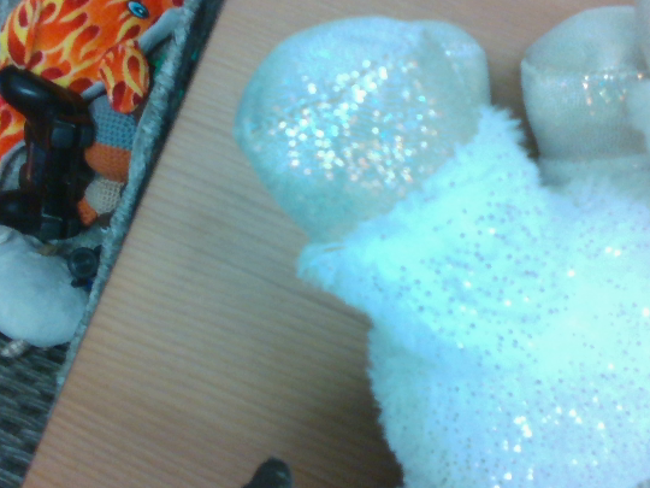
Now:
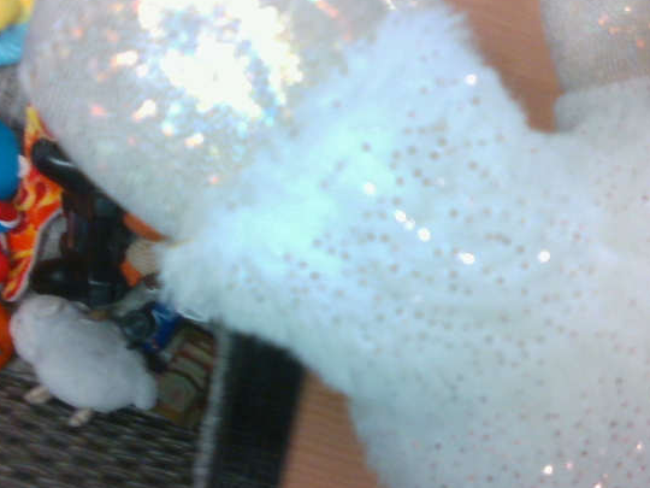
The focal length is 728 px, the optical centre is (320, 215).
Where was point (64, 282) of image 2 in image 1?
[18, 213]
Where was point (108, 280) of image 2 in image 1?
[61, 214]
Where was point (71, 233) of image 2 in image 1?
[30, 164]
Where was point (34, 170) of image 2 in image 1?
[1, 98]
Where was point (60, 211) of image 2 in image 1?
[23, 142]
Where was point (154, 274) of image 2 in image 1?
[110, 213]
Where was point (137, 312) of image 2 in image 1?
[87, 250]
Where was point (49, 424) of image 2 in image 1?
out of view
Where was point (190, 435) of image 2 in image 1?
hidden
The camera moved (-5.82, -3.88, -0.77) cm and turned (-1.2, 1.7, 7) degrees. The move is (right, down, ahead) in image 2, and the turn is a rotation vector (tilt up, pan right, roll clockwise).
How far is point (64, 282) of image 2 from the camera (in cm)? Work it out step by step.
Same point in image 1: (18, 213)
Lens distortion: small
With the camera's turn undone = (18, 213) rotated by (1.2, -1.7, -7) degrees = (-6, 236)
Disparity in x = -6 - 64 = -70 px
Pixels from centre = -6 - 320 = -326 px
Depth = (focal length · move right - pixels from centre · move ahead) / disparity = (728 · (-5.82) - (-326) · (-0.77)) / (-70) = (-4236.96 - 251.02) / (-70) = -4487.98 / (-70) = 64.1 cm
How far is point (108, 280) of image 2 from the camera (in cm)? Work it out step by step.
Same point in image 1: (61, 214)
Lens distortion: small
With the camera's turn undone = (61, 214) rotated by (1.2, -1.7, -7) degrees = (37, 232)
Disparity in x = 37 - 108 = -71 px
Pixels from centre = 37 - 320 = -283 px
Depth = (focal length · move right - pixels from centre · move ahead) / disparity = (728 · (-5.82) - (-283) · (-0.77)) / (-71) = (-4236.96 - 217.91) / (-71) = -4454.87 / (-71) = 62.7 cm
